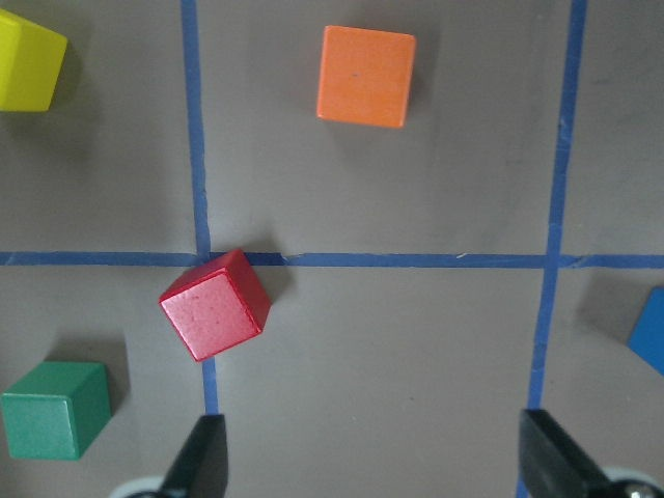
**Question:** how far away is the blue block at (x=646, y=341) from the camera in this shot
[A] 0.18 m
[B] 1.17 m
[C] 0.33 m
[D] 0.63 m
**Answer:** [C] 0.33 m

**Question:** How far must I translate sideways so my jaws align with the blue block at (x=646, y=341)?
[A] left 0.21 m
[B] right 0.21 m
**Answer:** [B] right 0.21 m

**Question:** Should you shift left or right to be lined up with the red block at (x=218, y=305)?
[A] left
[B] right
**Answer:** [A] left

